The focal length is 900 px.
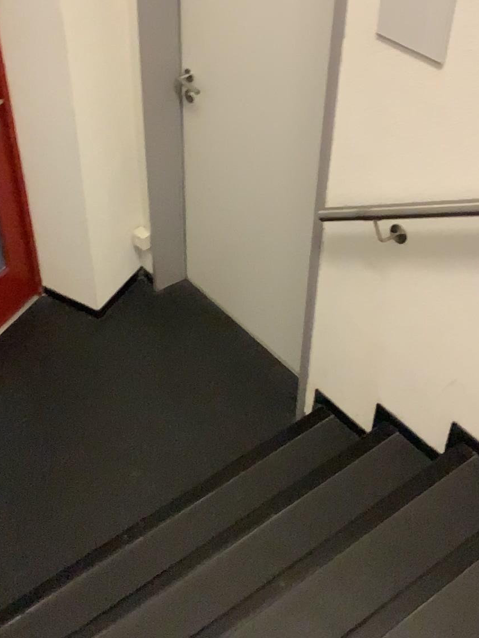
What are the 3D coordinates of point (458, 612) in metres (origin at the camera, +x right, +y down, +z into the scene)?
(0.49, 0.66, 2.10)

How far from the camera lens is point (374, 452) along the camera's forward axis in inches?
114

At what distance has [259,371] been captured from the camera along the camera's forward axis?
11.6ft

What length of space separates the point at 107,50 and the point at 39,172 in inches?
22.5

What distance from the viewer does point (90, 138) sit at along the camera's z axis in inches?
127

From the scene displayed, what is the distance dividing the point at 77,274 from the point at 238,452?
3.27 feet

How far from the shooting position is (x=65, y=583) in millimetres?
2713

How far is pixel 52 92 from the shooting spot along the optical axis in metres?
3.08

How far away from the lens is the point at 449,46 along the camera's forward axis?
2.04 metres

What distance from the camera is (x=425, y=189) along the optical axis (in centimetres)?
232

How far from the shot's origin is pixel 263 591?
239 cm

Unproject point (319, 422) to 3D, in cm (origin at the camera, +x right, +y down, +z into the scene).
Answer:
(28, 36, 319)

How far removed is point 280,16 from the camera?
266 centimetres

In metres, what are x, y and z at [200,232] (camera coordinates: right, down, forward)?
(-0.16, -0.36, 3.71)

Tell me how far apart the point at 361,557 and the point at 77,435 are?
130 centimetres

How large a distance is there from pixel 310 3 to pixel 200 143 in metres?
0.97
